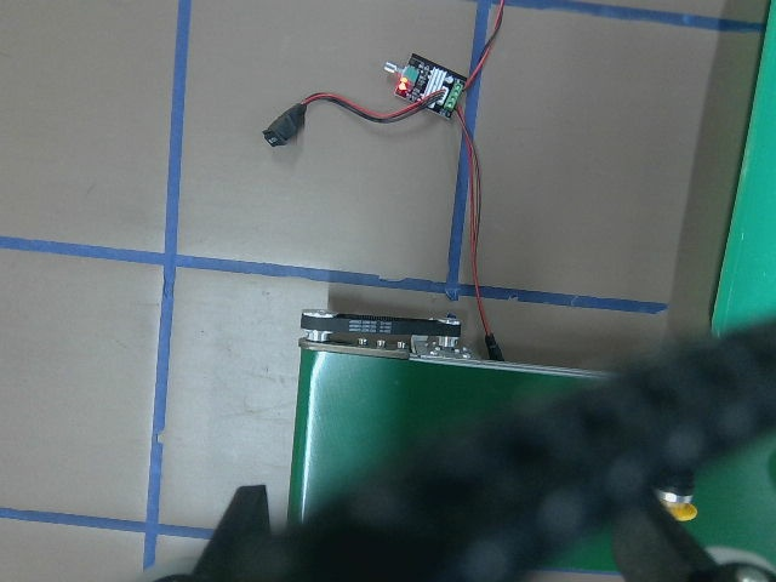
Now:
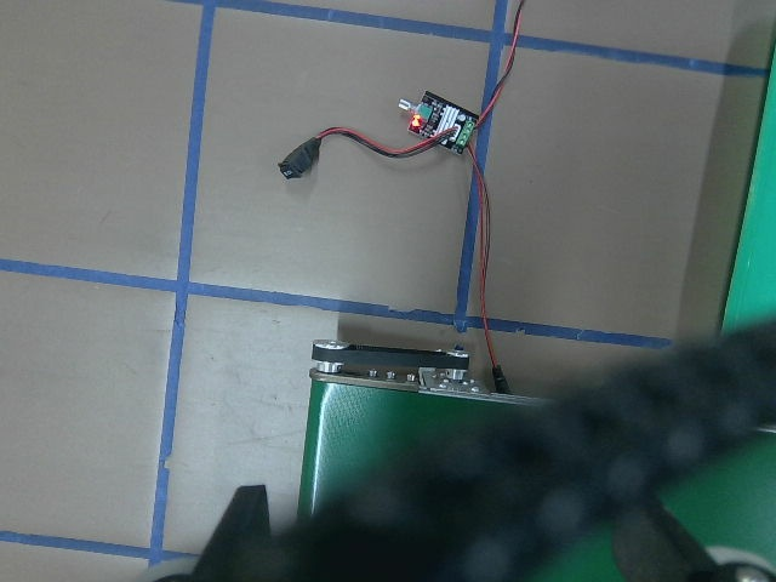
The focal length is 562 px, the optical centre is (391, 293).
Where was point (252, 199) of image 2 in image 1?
[238, 169]
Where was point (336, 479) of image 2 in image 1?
[328, 451]
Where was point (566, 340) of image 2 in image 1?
[560, 306]
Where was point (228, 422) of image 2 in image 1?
[220, 395]
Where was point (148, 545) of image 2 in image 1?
[144, 518]
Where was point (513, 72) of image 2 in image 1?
[502, 31]
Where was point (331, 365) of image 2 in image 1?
[320, 334]
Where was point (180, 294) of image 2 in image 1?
[167, 266]
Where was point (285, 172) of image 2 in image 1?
[270, 140]
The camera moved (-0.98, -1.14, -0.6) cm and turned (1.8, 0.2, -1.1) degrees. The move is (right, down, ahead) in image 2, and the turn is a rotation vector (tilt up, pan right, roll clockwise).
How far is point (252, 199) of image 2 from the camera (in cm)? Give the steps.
Same point in image 1: (238, 169)
Lens distortion: small
Corrected for the turn = (238, 169) rotated by (-1.8, -0.2, 1.1) degrees = (239, 184)
Parallax in y = 184 - 199 = -15 px
Pixels from centre = 184 - 293 = -109 px
Depth = (focal length · move down - pixels from centre · move ahead) / parallax = (562 · (-1.14) - (-109) · (-0.6)) / (-15) = (-640.68 - 65.4) / (-15) = -706.08 / (-15) = 47.1 cm
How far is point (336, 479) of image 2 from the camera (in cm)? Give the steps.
Same point in image 1: (328, 451)
Lens distortion: small
Corrected for the turn = (328, 451) rotated by (-1.8, -0.2, 1.1) degrees = (322, 469)
Parallax in x = 322 - 336 = -14 px
Pixels from centre = 322 - 391 = -69 px
Depth = (focal length · move right - pixels from centre · move ahead) / parallax = (562 · (-0.98) - (-69) · (-0.6)) / (-14) = (-550.76 - 41.4) / (-14) = -592.16 / (-14) = 42.3 cm
